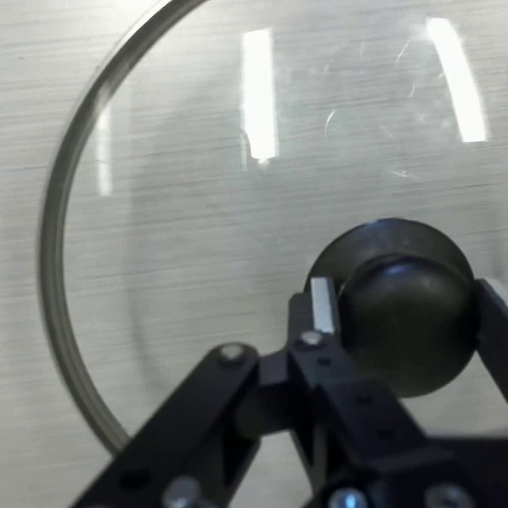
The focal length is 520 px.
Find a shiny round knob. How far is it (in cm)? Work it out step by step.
Pixel: (409, 346)
Opposite edges: (366, 223), (444, 385)
Size in the image = √((444 − 366)² + (385 − 223)²) = 180 px
True size ≈ 5.7 cm
Depth = focal length × true size ÷ size in the image = 520 × 5.7 ÷ 180 = 16.5 cm
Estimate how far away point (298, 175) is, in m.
0.258
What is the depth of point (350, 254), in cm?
16.8
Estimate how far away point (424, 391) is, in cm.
15.9
